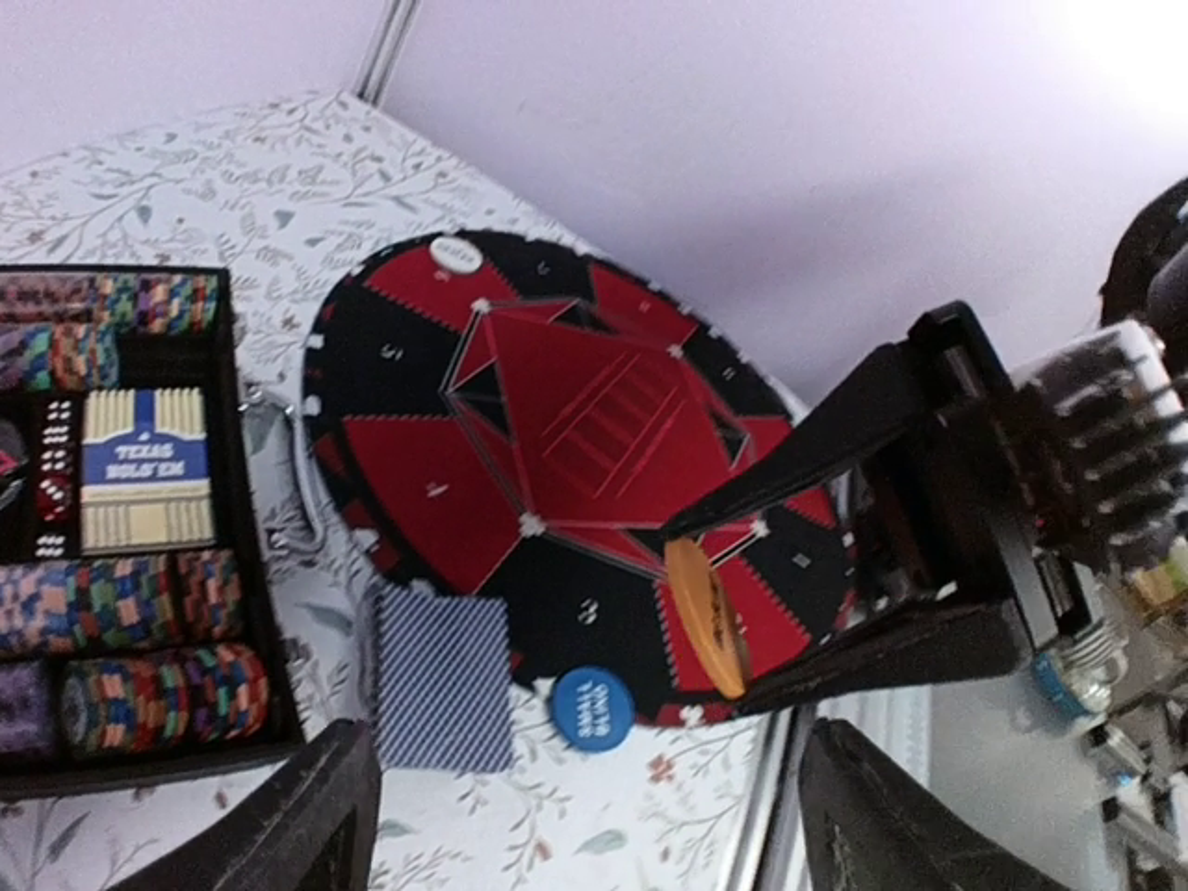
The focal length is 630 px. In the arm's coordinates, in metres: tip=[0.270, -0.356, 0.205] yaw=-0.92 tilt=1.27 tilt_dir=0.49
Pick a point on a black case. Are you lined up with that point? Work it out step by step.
Black case: pixel (154, 361)
Spot straight below the gripper: (372, 853)
Error right in the picture ≈ -0.185 m
Error up in the picture ≈ 0.216 m
Picture right, in the arm's axes = (cos(yaw), sin(yaw)) = (cos(-0.92), sin(-0.92)) = (0.606, -0.796)
Picture up, in the arm's axes = (-sin(yaw), cos(yaw)) = (0.796, 0.606)
Move = error right × picture right + error up × picture up = -0.185 × (0.606, -0.796) + 0.216 × (0.796, 0.606) = (0.060, 0.278) m
New position = tip + move = (0.270, -0.356) + (0.060, 0.278) = (0.330, -0.078) m
Length of the move = √(0.060² + 0.278²) = 0.284 m
Lined up (within 0.02 m)? 0.284 ≥ 0.02, so no
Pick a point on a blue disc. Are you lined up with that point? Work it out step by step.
Blue disc: pixel (591, 706)
Spot straight below the gripper: (372, 853)
Error right in the picture ≈ 0.103 m
Error up in the picture ≈ 0.095 m
Picture right, in the arm's axes = (cos(yaw), sin(yaw)) = (cos(-0.92), sin(-0.92)) = (0.606, -0.796)
Picture up, in the arm's axes = (-sin(yaw), cos(yaw)) = (0.796, 0.606)
Move = error right × picture right + error up × picture up = 0.103 × (0.606, -0.796) + 0.095 × (0.796, 0.606) = (0.138, -0.024) m
New position = tip + move = (0.270, -0.356) + (0.138, -0.024) = (0.408, -0.380) m
Length of the move = √(0.138² + (-0.024)²) = 0.140 m
Lined up (within 0.02 m)? 0.140 ≥ 0.02, so no
